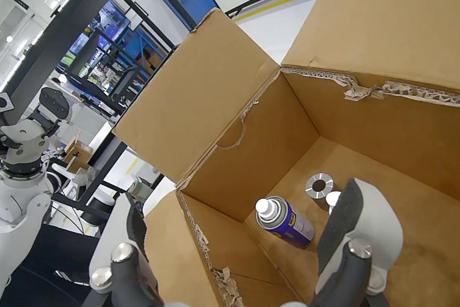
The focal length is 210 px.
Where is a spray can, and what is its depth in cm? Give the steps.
Pixel: (285, 221)
Edges: (275, 235), (293, 208)
Size in the image = sqrt((293 - 275)^2 + (235 - 208)^2) = 32 px
Physical size ≈ 3.9 cm
Distance = focal length * physical size / size in the image = 210 * 3.9 / 32 = 25.6 cm
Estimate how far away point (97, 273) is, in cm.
7.5
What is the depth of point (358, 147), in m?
0.310
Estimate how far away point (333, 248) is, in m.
0.086
